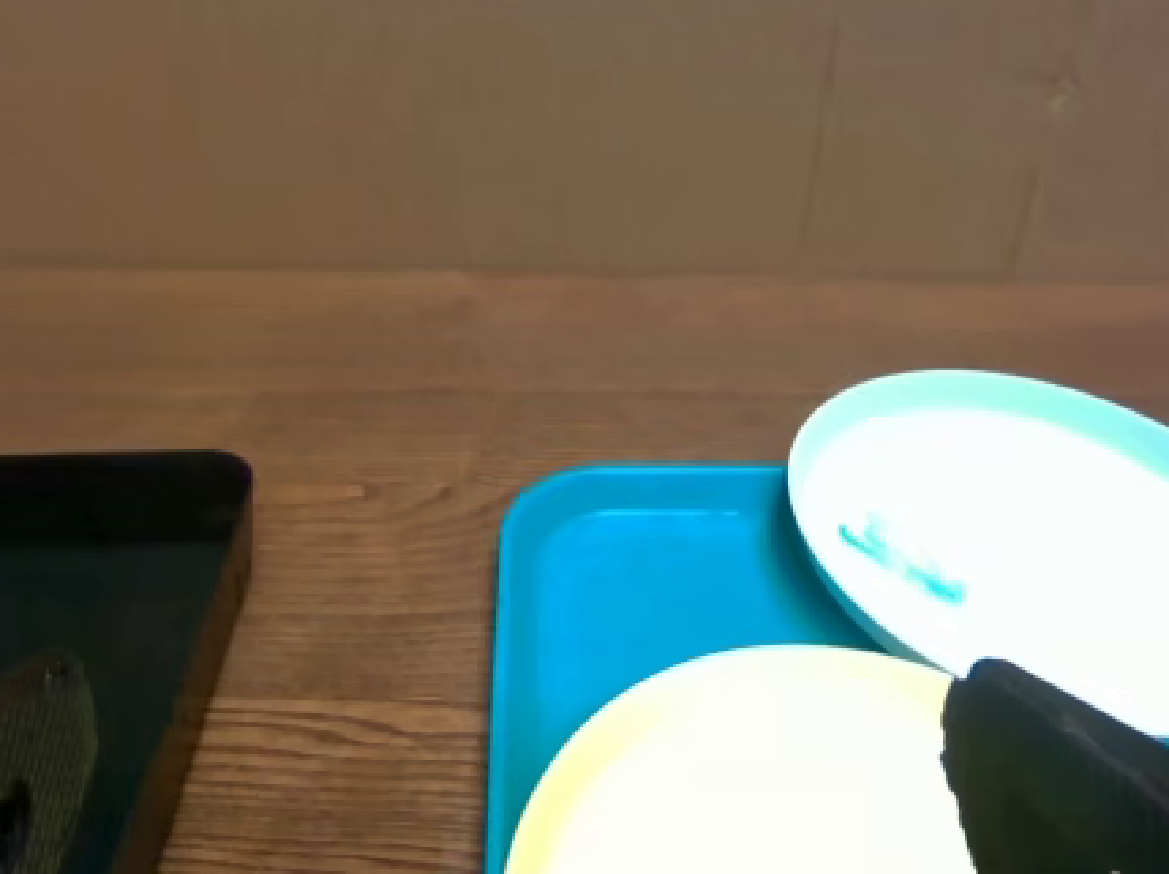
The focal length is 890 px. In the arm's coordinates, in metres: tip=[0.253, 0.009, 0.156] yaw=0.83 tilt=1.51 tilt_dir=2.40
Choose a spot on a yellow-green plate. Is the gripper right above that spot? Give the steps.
Yellow-green plate: pixel (742, 766)
Going straight down, the gripper lands: below the picture
Offset right in the picture ≈ 0.070 m
Offset up in the picture ≈ 0.113 m
Picture right, in the arm's axes = (cos(yaw), sin(yaw)) = (cos(0.83), sin(0.83)) = (0.675, 0.738)
Picture up, in the arm's axes = (-sin(yaw), cos(yaw)) = (-0.738, 0.675)
Move = offset right × picture right + offset up × picture up = 0.070 × (0.675, 0.738) + 0.113 × (-0.738, 0.675) = (-0.036, 0.128) m
New position = tip + move = (0.253, 0.009) + (-0.036, 0.128) = (0.217, 0.137) m
Distance to move = √((-0.036)² + 0.128²) = 0.133 m
Lined up (within 0.02 m)? 0.133 ≥ 0.02, so no
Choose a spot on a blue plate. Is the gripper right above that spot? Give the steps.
Blue plate: pixel (1053, 535)
Going straight down, the gripper lands: below the picture
Offset right in the picture ≈ 0.217 m
Offset up in the picture ≈ 0.216 m
Picture right, in the arm's axes = (cos(yaw), sin(yaw)) = (cos(0.83), sin(0.83)) = (0.675, 0.738)
Picture up, in the arm's axes = (-sin(yaw), cos(yaw)) = (-0.738, 0.675)
Move = offset right × picture right + offset up × picture up = 0.217 × (0.675, 0.738) + 0.216 × (-0.738, 0.675) = (-0.013, 0.306) m
New position = tip + move = (0.253, 0.009) + (-0.013, 0.306) = (0.240, 0.315) m
Distance to move = √((-0.013)² + 0.306²) = 0.306 m
Lined up (within 0.02 m)? 0.306 ≥ 0.02, so no
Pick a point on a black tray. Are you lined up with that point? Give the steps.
Black tray: pixel (6, 521)
Going straight down, the gripper lands: below the picture
Offset right in the picture ≈ -0.212 m
Offset up in the picture ≈ 0.220 m
Picture right, in the arm's axes = (cos(yaw), sin(yaw)) = (cos(0.83), sin(0.83)) = (0.675, 0.738)
Picture up, in the arm's axes = (-sin(yaw), cos(yaw)) = (-0.738, 0.675)
Move = offset right × picture right + offset up × picture up = -0.212 × (0.675, 0.738) + 0.220 × (-0.738, 0.675) = (-0.305, -0.008) m
New position = tip + move = (0.253, 0.009) + (-0.305, -0.008) = (-0.052, 0.001) m
Distance to move = √((-0.305)² + (-0.008)²) = 0.305 m
Lined up (within 0.02 m)? 0.305 ≥ 0.02, so no
